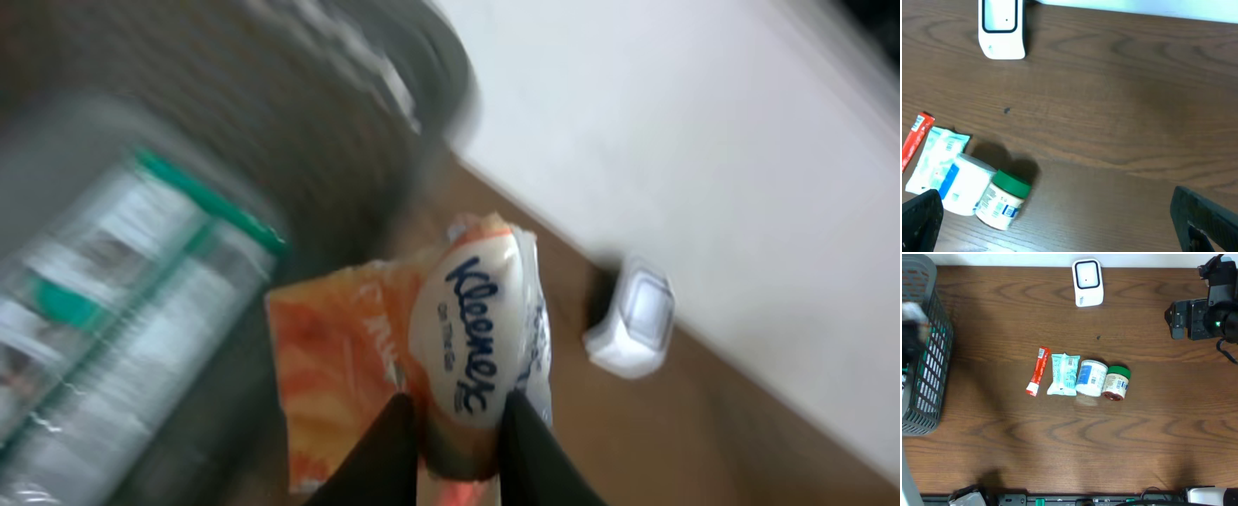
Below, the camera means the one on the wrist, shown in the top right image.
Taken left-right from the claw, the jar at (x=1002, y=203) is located 8.2 cm to the left.
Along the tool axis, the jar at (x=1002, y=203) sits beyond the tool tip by 20.8 cm.
